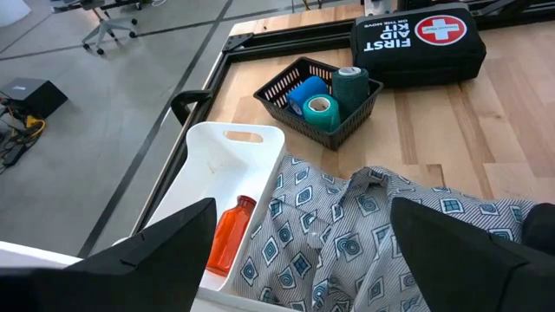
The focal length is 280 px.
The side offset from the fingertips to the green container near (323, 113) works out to 44 millimetres right.
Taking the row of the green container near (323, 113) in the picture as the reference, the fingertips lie below it.
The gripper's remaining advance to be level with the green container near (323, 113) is 264 millimetres.
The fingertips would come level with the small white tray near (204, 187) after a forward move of 256 millimetres.
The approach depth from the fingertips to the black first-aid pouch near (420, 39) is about 334 millimetres.
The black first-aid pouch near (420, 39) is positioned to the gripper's right.
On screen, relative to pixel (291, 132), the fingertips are lower.
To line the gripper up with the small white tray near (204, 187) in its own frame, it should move 116 millimetres left and 116 millimetres down.
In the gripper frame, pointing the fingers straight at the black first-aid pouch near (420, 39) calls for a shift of 188 millimetres right and 79 millimetres up.
